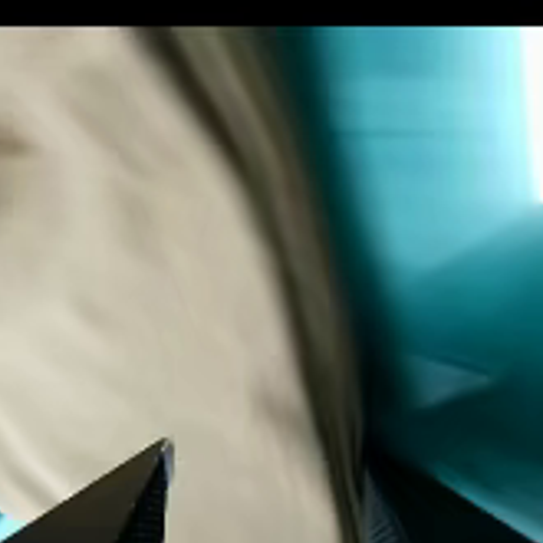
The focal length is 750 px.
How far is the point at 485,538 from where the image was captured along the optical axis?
0.11 metres

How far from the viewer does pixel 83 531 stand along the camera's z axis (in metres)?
0.11

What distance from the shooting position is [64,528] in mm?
116

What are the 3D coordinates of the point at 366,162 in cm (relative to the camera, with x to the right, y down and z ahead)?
(1.6, -1.9, 13.5)

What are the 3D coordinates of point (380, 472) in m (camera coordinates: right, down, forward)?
(0.021, 0.039, 0.145)

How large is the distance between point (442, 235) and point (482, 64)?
0.105ft

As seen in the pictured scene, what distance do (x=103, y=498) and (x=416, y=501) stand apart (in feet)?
0.18

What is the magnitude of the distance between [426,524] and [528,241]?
0.05m

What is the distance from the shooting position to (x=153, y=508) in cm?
14.1

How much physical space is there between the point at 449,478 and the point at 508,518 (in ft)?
0.04

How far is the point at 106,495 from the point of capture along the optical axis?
13.0 centimetres

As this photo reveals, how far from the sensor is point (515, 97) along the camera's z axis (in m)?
0.11

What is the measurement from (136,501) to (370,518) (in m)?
0.05

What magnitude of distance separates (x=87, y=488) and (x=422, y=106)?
0.09 m

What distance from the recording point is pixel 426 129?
0.13 metres

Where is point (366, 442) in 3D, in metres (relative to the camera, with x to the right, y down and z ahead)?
(0.019, 0.034, 0.150)

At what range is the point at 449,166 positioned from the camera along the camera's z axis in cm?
12.8

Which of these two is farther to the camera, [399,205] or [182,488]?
[182,488]

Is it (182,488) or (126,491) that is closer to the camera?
(126,491)

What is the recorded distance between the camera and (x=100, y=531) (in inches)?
4.54
